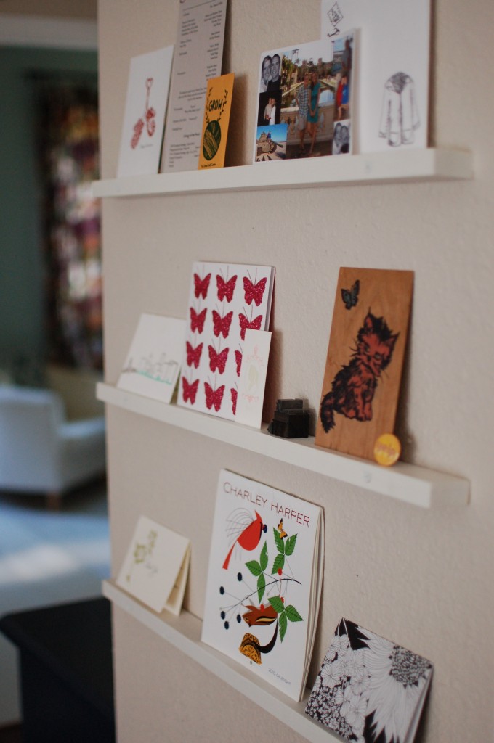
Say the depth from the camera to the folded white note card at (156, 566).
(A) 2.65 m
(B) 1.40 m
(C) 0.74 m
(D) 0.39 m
B
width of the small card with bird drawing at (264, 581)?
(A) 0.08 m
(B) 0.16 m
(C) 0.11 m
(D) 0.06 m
C
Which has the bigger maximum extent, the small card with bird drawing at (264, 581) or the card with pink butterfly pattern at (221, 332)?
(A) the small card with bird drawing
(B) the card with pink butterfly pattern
A
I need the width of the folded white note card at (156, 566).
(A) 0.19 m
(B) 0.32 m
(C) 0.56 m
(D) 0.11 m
D
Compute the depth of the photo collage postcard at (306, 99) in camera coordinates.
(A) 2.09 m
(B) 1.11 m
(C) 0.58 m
B
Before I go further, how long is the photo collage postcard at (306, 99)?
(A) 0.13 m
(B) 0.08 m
A
